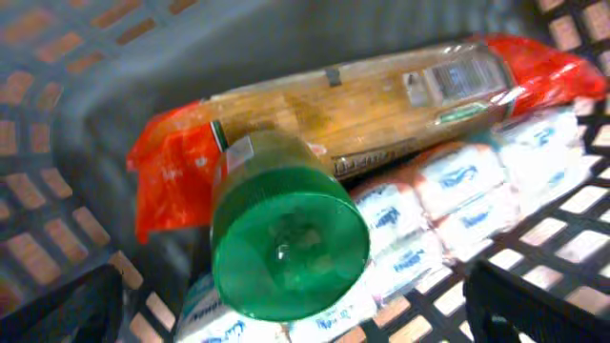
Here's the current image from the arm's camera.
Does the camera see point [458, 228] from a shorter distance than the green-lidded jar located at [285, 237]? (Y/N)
N
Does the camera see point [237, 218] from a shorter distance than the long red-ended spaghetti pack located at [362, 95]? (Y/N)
Y
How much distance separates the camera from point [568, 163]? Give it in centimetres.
Depth: 18.6 centimetres.
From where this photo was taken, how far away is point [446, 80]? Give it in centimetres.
The camera is 19.5 centimetres from point [446, 80].
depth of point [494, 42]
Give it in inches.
It's about 8.4 inches away.
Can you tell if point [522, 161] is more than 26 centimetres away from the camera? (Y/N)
N
